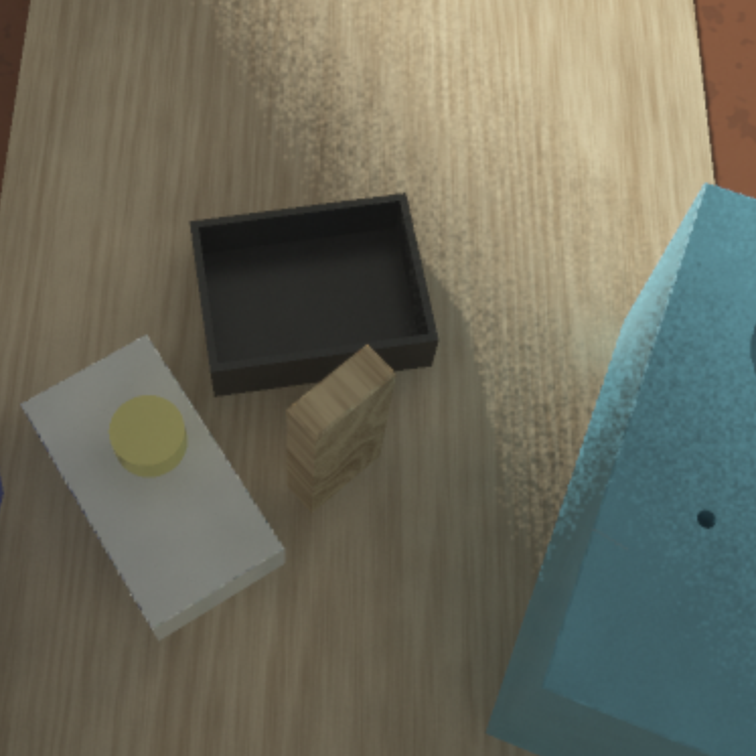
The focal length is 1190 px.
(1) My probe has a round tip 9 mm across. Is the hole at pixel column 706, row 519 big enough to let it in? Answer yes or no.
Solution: No.
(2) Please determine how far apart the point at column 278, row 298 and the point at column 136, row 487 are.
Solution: 76 mm.
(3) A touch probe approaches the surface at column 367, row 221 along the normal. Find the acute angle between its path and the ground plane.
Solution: 2°.
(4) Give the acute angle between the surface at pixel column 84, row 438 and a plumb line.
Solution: 90°.
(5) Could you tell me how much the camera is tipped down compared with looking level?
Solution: 66°.
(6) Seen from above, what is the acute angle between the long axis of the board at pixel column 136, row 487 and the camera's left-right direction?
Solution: 56°.
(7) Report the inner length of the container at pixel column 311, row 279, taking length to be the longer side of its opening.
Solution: 61 mm.
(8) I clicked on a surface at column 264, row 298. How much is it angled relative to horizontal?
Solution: 0°.
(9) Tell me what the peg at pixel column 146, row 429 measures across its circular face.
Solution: 20 mm.
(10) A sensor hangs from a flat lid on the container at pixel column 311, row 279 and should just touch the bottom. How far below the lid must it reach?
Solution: 16 mm.
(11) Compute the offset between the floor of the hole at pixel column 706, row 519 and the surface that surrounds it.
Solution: 8 mm.
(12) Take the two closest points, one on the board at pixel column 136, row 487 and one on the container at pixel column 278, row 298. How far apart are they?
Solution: 9 mm.
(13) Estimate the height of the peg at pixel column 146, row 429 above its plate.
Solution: 10 mm.
